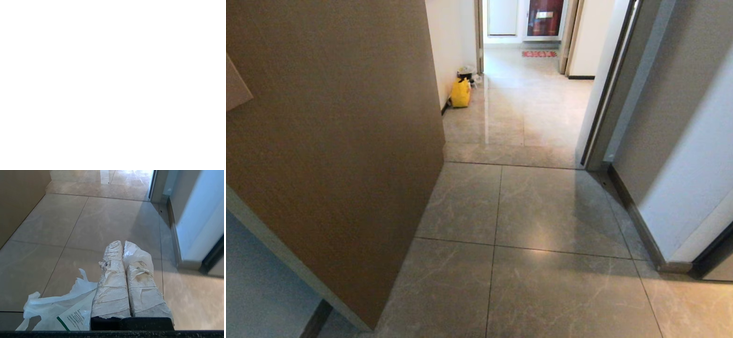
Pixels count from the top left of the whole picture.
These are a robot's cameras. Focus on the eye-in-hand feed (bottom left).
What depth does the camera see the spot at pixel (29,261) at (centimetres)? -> 92.1 centimetres
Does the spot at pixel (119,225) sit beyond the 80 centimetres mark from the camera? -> yes
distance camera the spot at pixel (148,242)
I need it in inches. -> 40.8 inches
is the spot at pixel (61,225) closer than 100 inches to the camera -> yes
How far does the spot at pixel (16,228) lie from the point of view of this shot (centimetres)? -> 109.7 centimetres
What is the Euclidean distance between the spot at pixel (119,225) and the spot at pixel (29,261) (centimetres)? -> 66.3 centimetres
